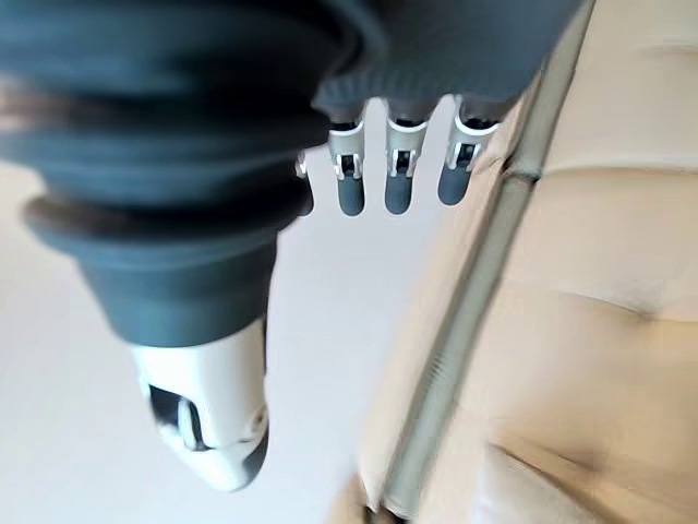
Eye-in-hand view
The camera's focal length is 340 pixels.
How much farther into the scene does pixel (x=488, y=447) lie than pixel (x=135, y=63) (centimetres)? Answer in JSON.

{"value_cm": 45.1}

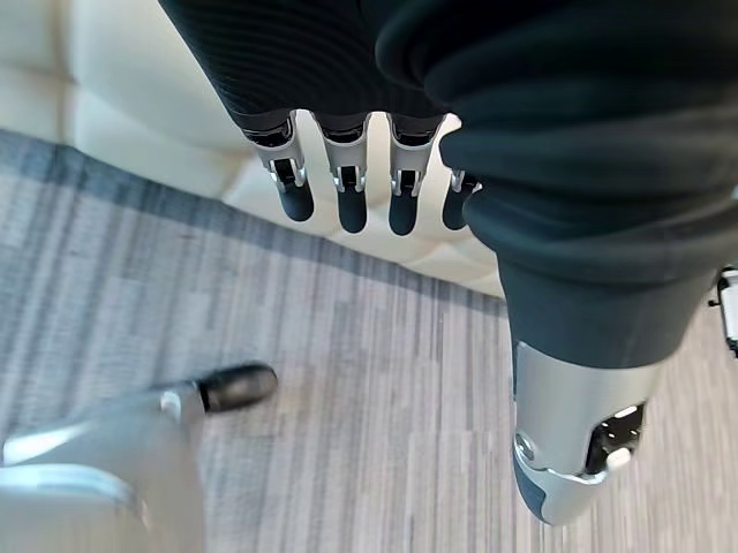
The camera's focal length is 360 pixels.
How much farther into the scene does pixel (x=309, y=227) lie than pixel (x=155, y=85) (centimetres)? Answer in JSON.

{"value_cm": 30.5}

